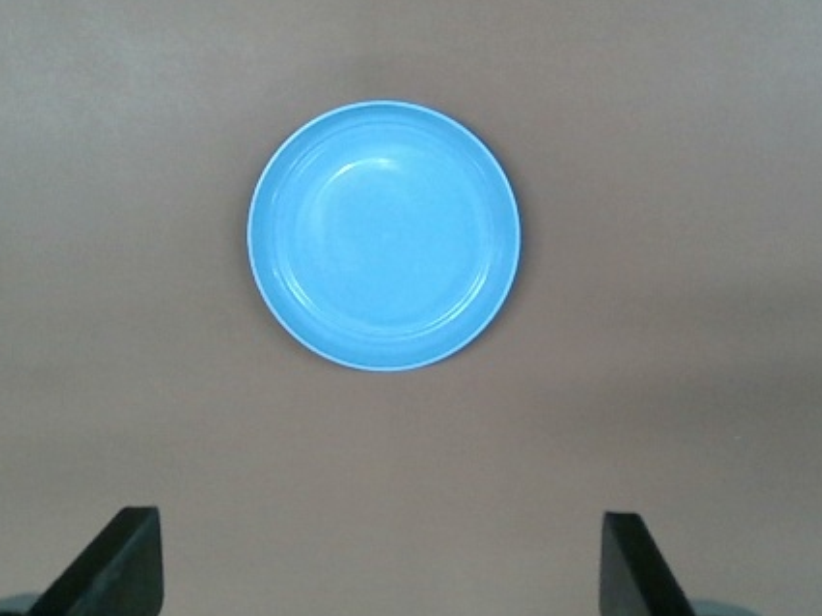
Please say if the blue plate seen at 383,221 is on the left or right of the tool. left
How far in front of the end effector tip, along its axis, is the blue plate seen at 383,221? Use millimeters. 405 mm
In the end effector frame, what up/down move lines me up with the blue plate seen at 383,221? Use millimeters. 38 mm up
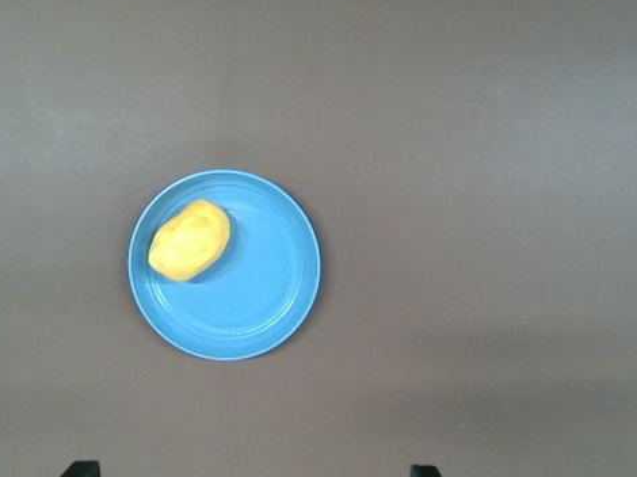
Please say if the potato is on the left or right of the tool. left
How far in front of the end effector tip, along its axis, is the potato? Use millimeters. 359 mm
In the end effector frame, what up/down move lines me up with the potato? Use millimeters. 60 mm up
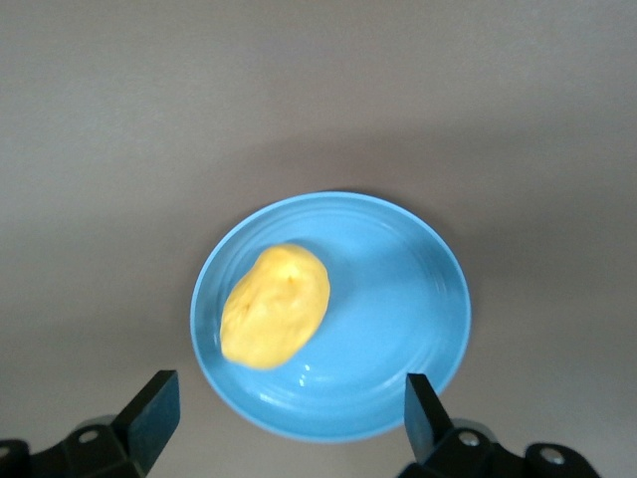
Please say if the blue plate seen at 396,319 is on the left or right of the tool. right
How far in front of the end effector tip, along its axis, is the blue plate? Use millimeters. 126 mm
